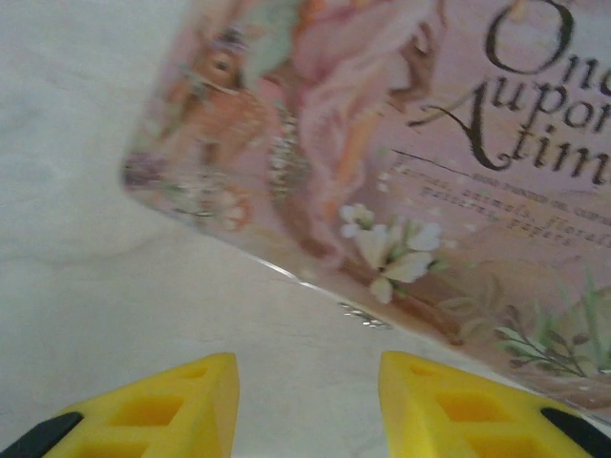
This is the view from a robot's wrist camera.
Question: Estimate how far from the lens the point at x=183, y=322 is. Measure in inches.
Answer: about 9.8 in

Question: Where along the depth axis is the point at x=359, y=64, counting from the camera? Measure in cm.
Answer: about 14.1 cm

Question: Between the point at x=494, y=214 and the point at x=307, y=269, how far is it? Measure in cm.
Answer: about 6.8 cm

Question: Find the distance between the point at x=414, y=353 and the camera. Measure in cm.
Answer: about 20.9 cm

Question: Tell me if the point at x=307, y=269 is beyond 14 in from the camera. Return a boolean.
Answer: false

